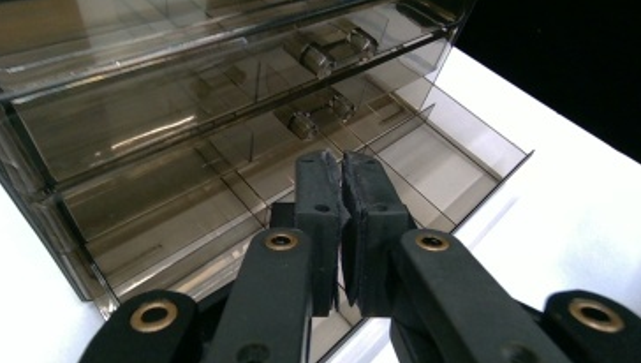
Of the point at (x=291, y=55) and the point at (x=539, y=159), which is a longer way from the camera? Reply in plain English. Checking the point at (x=291, y=55) against the point at (x=539, y=159), the farther from the camera turns out to be the point at (x=539, y=159).
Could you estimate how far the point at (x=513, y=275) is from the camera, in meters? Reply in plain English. From the lens, the point at (x=513, y=275) is about 0.207 m away.
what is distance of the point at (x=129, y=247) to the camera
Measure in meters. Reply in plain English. The estimated depth of the point at (x=129, y=247) from the camera is 0.169 m.
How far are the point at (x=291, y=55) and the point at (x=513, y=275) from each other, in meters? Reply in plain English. The point at (x=513, y=275) lies at a distance from the point at (x=291, y=55) of about 0.164 m.
